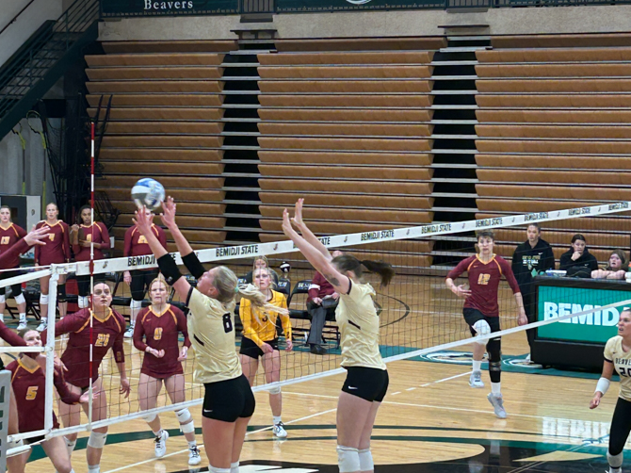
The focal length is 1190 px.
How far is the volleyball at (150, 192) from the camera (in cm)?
689.6
